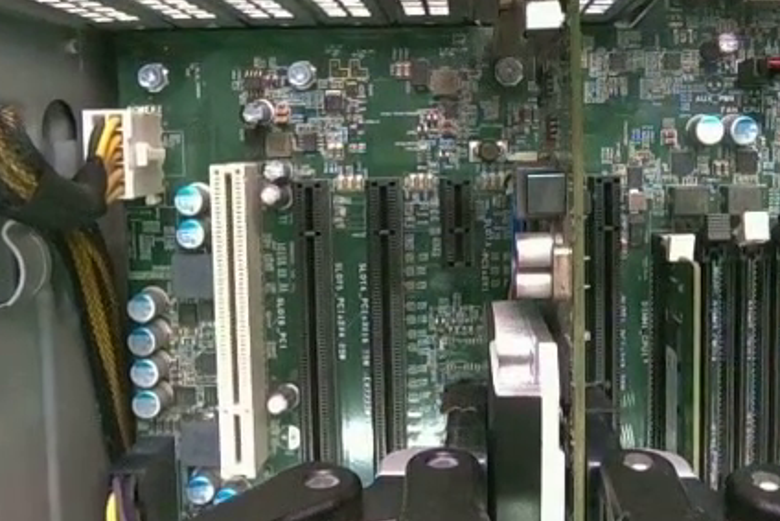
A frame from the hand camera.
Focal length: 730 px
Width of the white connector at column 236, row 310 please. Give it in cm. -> About 1.3 centimetres across.
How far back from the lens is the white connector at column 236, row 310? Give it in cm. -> The depth is 19.4 centimetres.
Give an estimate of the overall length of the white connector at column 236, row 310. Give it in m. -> 0.085 metres, roughly.
